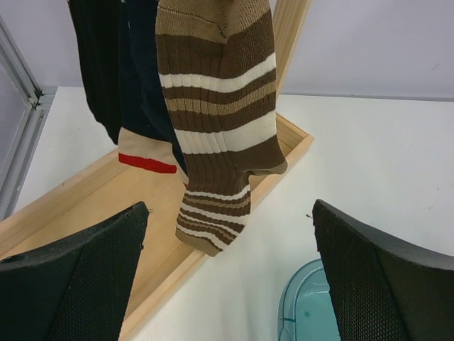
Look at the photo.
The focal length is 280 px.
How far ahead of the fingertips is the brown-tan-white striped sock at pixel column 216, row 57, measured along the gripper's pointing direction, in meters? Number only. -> 0.072
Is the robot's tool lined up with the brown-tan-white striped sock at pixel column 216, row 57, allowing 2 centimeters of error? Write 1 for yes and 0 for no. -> 0
